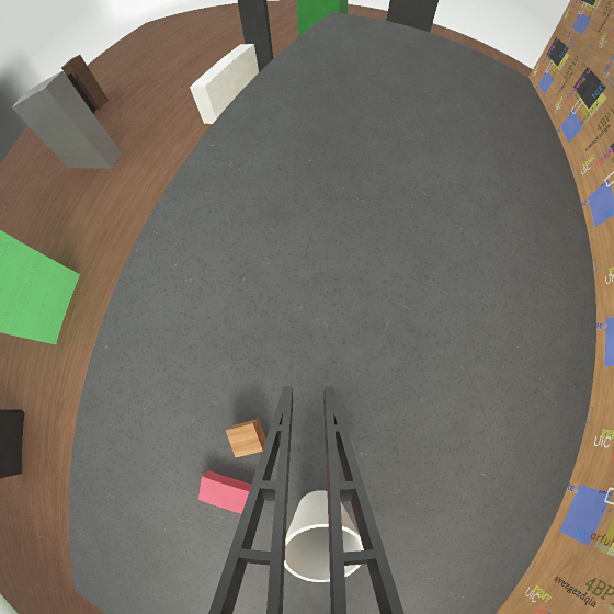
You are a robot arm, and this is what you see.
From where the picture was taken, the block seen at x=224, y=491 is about 0.234 metres away.
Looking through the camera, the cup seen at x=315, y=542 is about 0.205 metres away.
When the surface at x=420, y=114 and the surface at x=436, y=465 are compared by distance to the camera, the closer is the surface at x=436, y=465.
